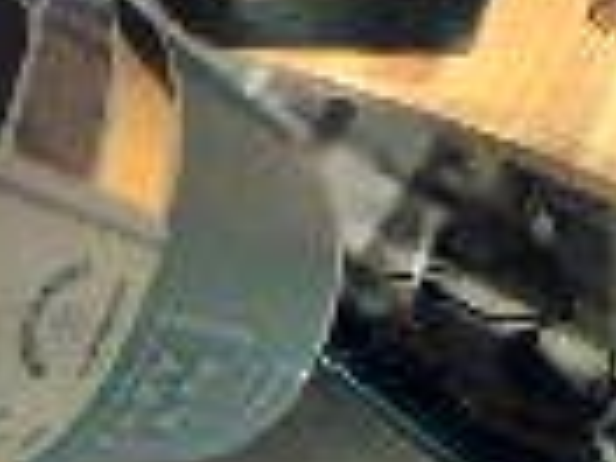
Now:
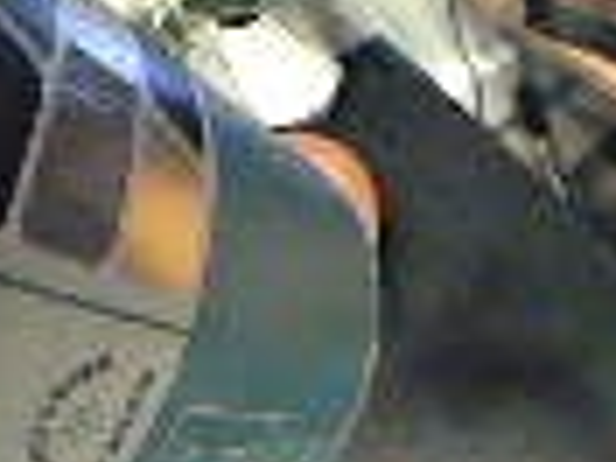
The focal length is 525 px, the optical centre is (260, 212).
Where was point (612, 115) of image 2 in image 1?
hidden
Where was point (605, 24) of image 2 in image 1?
[300, 0]
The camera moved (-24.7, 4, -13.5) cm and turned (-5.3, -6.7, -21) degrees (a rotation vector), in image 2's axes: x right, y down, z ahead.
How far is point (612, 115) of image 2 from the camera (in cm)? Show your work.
Same point in image 1: hidden, so can't triangulate
Depth by eye ≈ 104.3 cm
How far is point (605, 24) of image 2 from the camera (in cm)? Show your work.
Same point in image 1: (300, 0)
Lens distortion: too large to triangulate
Depth by eye ≈ 49.5 cm
